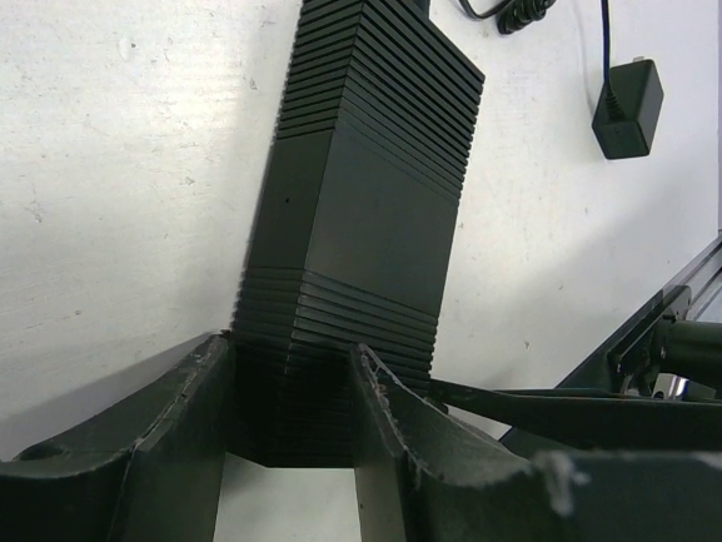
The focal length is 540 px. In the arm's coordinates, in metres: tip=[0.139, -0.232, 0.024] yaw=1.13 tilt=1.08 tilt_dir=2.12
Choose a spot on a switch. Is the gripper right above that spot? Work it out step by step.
Switch: at (358, 207)
Going straight down, the gripper lands at: (289, 350)
Gap right in the picture ~ 0.016 m
Gap up in the picture ~ 0.039 m
Picture right, in the arm's axes = (cos(yaw), sin(yaw)) = (cos(1.13), sin(1.13)) = (0.427, 0.904)
Picture up, in the arm's axes = (-sin(yaw), cos(yaw)) = (-0.904, 0.427)
Move = gap right * picture right + gap up * picture up = 0.016 * (0.427, 0.904) + 0.039 * (-0.904, 0.427) = (-0.028, 0.031) m
New position = tip + move = (0.139, -0.232) + (-0.028, 0.031) = (0.111, -0.201) m
Length of the move = sqrt((-0.028)**2 + 0.031**2) = 0.042 m
Lined up (within 0.02 m)? 0.042 >= 0.02, so no
